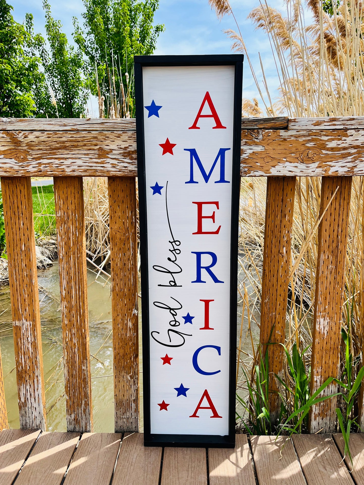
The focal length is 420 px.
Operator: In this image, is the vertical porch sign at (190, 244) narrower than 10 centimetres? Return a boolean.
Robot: false
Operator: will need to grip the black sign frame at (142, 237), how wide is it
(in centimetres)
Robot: ~28.8 centimetres
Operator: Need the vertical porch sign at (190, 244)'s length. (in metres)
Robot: ~1.224 metres
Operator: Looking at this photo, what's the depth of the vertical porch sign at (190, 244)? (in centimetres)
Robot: ~132.1 centimetres
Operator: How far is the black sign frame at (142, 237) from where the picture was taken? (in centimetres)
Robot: ~131.2 centimetres
